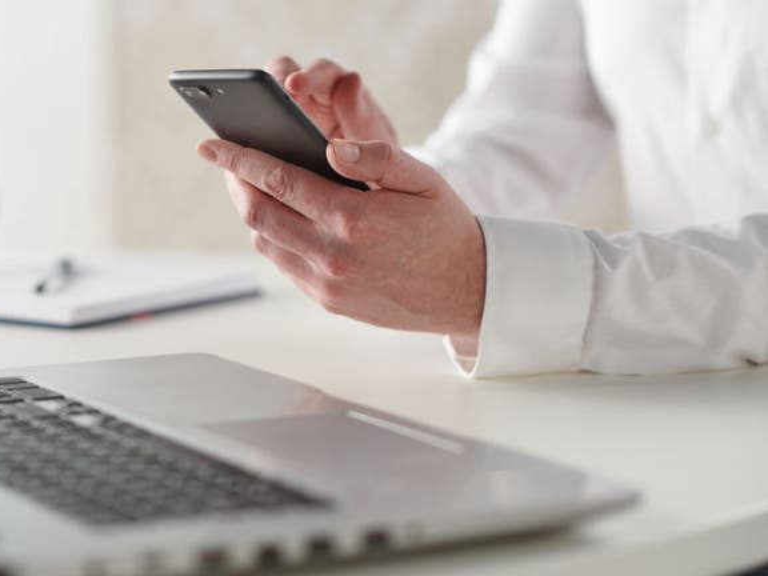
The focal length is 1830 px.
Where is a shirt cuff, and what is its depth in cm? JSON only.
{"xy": [531, 299], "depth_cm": 93.5}
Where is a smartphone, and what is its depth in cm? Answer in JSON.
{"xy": [258, 118], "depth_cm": 91.1}
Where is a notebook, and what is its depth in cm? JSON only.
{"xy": [78, 294], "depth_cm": 116.3}
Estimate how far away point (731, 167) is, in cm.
126.7
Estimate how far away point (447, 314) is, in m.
0.930
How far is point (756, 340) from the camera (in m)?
0.959
